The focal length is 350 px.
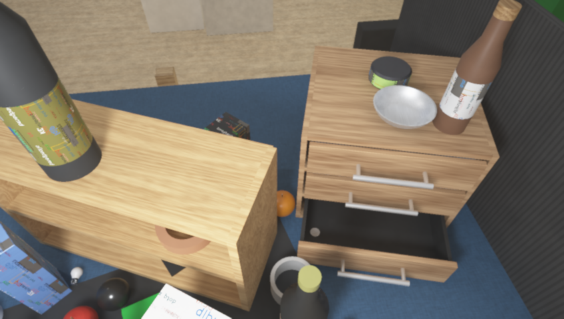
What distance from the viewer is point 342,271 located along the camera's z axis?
711 millimetres

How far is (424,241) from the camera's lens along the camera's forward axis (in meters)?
0.80

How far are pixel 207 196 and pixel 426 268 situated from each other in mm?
470

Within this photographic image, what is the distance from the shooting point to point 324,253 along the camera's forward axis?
2.360 feet

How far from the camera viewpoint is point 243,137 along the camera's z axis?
0.77 m

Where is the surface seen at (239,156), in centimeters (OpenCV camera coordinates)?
(-7.3, -0.5, 59.0)

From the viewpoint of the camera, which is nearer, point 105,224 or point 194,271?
point 105,224

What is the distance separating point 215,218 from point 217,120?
12.69 inches

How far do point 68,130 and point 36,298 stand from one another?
39.3 centimetres

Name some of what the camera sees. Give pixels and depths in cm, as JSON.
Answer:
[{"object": "can", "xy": [389, 72], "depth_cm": 71.0}, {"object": "bottle", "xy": [305, 297], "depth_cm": 47.2}, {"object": "bulb", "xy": [76, 275], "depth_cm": 73.9}]

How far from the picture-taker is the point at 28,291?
2.122 ft

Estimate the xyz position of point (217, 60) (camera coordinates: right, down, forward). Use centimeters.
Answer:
(-49.5, -75.8, 265.0)

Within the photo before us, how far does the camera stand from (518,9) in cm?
47.9

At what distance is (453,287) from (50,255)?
89.5 centimetres

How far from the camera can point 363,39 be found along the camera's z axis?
145.8 cm

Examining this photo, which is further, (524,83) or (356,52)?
(356,52)

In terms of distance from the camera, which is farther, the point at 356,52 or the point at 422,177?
the point at 356,52

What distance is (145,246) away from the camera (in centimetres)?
63.4
